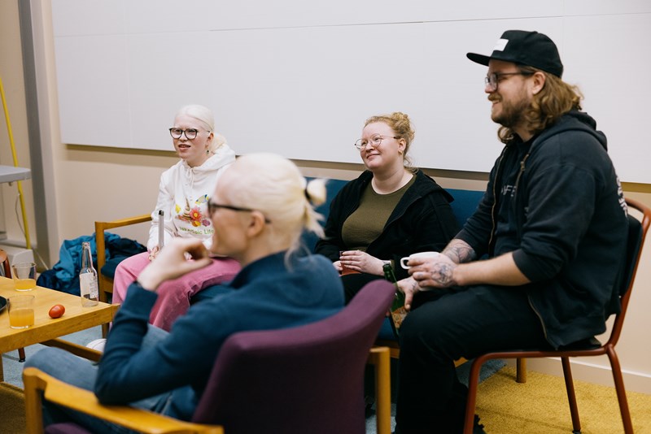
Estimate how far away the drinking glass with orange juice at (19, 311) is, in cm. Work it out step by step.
Opposite edges: (21, 294), (21, 328)
Physical size ≈ 11.9 cm
Size in the image = 328 - 294 = 34 px
Focal length ≈ 730 px
Depth = focal length × physical size / size in the image = 730 × 11.9 / 34 = 255.5 cm
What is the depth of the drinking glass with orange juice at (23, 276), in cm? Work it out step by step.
Opposite edges: (23, 263), (23, 291)
Physical size ≈ 11.6 cm
Size in the image = 291 - 263 = 28 px
Depth = focal length × physical size / size in the image = 730 × 11.6 / 28 = 302.4 cm
